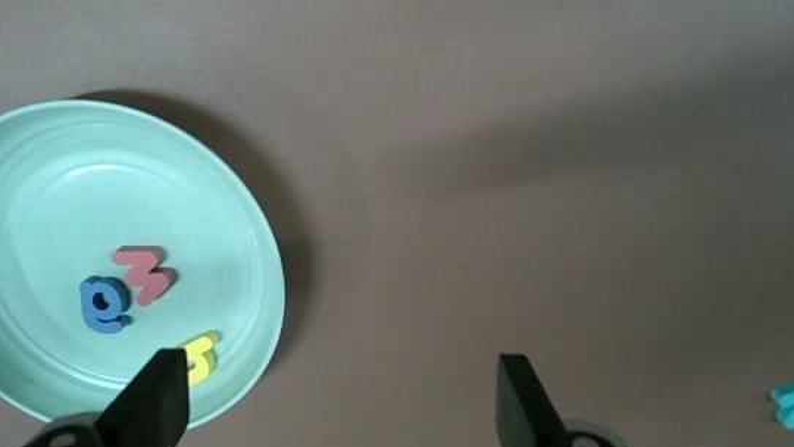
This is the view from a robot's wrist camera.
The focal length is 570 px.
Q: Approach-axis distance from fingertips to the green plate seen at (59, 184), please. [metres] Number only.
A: 0.152
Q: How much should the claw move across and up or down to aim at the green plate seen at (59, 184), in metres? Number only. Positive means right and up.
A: [-0.167, 0.041]
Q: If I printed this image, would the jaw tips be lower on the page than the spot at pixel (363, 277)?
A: yes
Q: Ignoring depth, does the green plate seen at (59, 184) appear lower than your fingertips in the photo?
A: no
